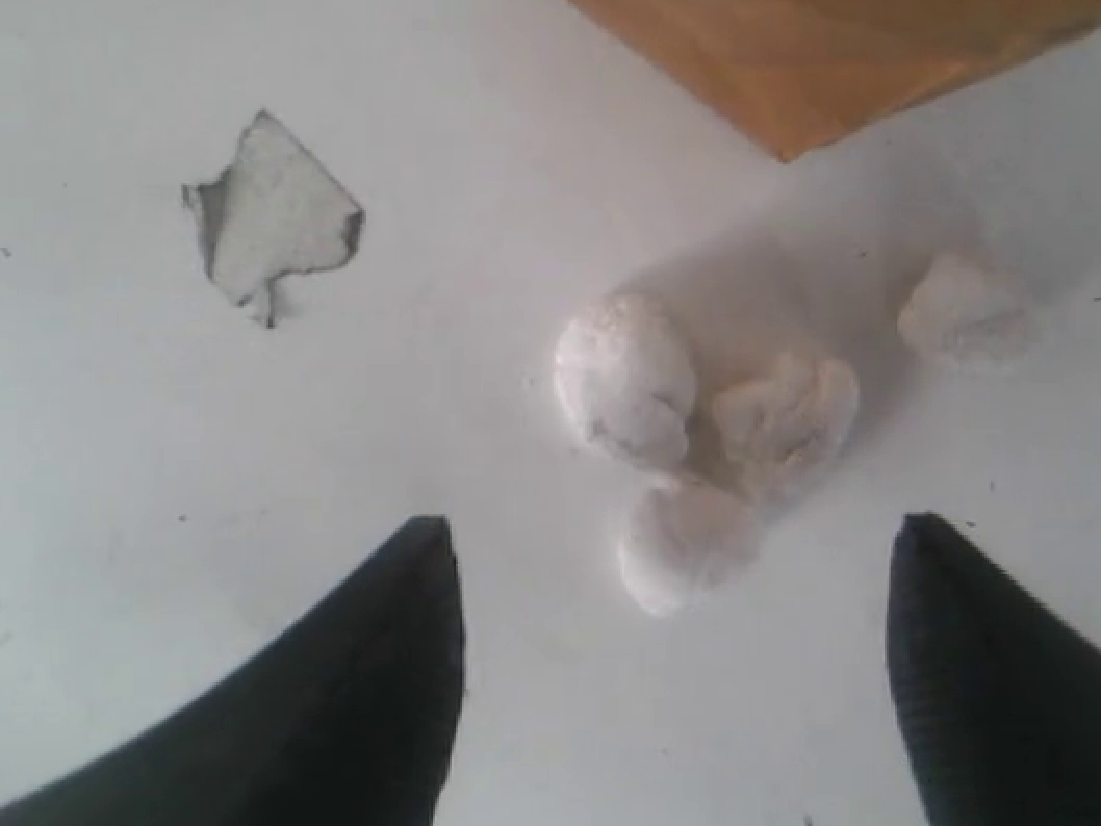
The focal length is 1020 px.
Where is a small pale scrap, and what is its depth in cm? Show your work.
Position in the image: (275, 219)
Opposite edges: (209, 278), (324, 169)
Apparent span = √((324 − 209)² + (278 − 169)²) = 158 px
Real span ≈ 2.0 cm
Depth = focal length × real span ÷ apparent span = 1020 × 2.0 ÷ 158 = 12.9 cm
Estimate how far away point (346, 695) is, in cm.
8.1
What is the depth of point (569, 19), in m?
0.145
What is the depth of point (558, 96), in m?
0.145
